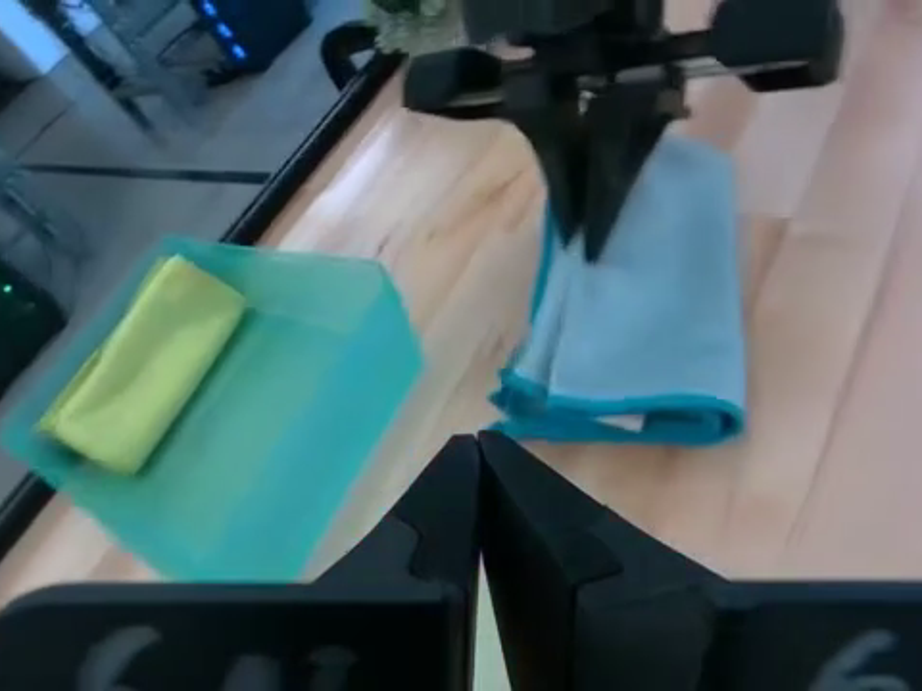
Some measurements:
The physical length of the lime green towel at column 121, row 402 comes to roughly fifteen centimetres.
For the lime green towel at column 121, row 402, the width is seven centimetres.
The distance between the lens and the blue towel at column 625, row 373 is twenty-seven centimetres.
